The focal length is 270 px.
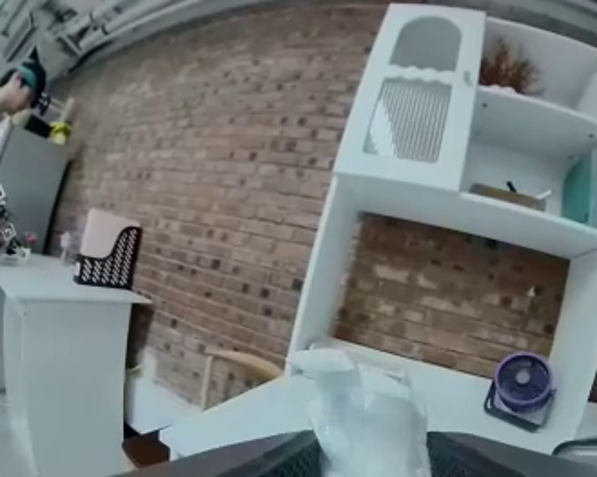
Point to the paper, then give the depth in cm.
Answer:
(369,447), 6.9 cm

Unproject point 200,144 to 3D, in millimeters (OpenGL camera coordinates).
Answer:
(-476, 457, -1353)

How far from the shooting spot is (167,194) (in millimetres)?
1362

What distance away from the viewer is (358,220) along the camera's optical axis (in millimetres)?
949

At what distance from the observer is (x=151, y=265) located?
130.7cm

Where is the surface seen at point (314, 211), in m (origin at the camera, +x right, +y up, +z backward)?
(0.058, 0.101, -1.027)

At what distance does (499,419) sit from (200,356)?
43.74 inches

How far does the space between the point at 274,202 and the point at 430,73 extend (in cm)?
69.3

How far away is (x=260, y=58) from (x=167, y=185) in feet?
2.523

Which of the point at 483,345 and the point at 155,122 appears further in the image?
the point at 155,122

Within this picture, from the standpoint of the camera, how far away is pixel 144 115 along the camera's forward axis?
163.8 centimetres

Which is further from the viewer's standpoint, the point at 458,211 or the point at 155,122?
the point at 155,122

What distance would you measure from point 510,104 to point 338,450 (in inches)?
33.65

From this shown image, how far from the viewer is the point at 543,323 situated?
620 mm

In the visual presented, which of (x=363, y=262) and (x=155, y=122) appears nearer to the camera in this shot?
(x=363, y=262)

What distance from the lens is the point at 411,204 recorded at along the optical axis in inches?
27.30

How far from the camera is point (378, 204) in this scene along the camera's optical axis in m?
0.784

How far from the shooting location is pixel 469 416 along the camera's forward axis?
0.481 m
